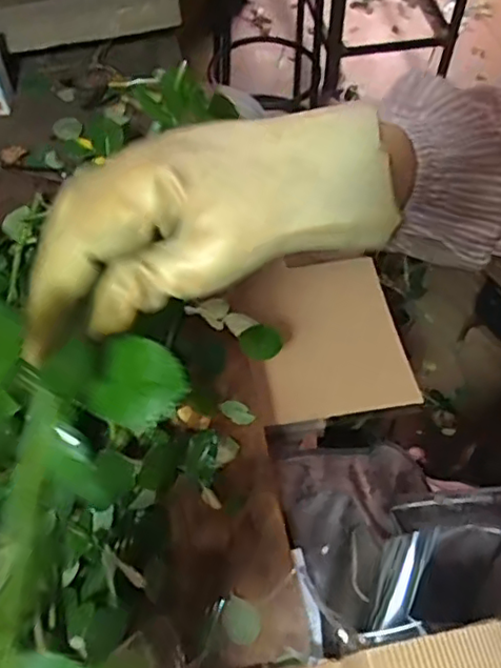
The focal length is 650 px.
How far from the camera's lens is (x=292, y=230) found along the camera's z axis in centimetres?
29.5

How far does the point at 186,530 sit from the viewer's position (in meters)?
0.58

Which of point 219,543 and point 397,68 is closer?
point 219,543

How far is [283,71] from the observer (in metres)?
2.14

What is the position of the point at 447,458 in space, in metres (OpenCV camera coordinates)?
(0.408, 0.256, 1.394)

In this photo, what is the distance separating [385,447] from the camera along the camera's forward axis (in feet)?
2.05

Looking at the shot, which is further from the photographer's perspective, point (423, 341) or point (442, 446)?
point (423, 341)

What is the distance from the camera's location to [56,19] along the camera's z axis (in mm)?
813

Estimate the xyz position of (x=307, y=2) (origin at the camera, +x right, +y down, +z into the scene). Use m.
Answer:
(0.178, -1.026, 1.975)

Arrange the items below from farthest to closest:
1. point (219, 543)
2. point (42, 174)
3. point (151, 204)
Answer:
point (42, 174) > point (219, 543) > point (151, 204)

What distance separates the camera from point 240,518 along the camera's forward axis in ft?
1.86

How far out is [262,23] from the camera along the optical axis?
2.22 meters

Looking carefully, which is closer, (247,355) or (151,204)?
(151,204)

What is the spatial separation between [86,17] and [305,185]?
0.68 metres

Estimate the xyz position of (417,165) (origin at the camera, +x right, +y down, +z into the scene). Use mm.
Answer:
(84, -85, 330)

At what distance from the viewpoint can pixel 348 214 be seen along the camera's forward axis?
11.88 inches

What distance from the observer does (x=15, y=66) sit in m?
0.85

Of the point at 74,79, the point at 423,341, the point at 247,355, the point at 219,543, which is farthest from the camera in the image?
the point at 423,341

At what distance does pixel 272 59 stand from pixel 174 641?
1942 millimetres

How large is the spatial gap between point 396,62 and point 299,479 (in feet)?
5.67

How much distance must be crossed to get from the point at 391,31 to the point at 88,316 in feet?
7.58

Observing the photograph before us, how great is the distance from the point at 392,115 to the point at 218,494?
1.200ft

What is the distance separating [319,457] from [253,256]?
40.0 cm
